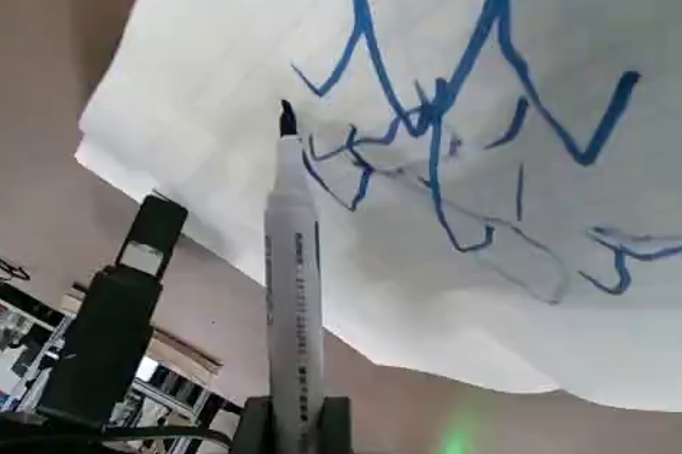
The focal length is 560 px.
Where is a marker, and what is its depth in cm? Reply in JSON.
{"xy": [291, 220], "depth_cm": 13.4}
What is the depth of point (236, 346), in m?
0.588
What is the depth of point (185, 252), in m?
0.351
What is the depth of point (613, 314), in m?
0.160
